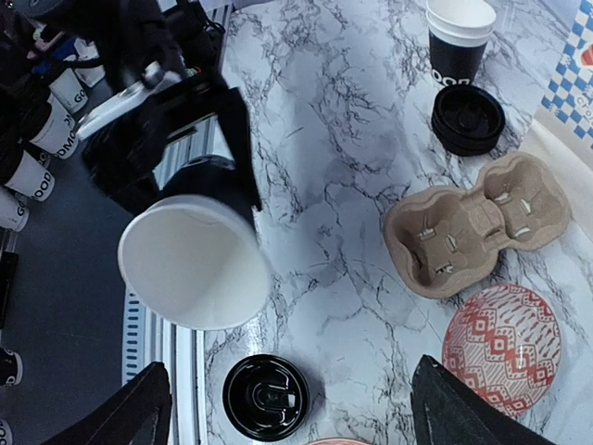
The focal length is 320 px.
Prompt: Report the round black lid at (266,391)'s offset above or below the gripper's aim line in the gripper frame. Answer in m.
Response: 0.195 meters down

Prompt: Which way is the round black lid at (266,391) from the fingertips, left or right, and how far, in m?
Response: 0.023 meters to the left

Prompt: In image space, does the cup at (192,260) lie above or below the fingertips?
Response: Above

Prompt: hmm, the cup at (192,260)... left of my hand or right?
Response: Left

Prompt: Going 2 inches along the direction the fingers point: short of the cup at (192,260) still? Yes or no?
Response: Yes

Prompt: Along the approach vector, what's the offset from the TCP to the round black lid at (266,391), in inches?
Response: 4.9 inches

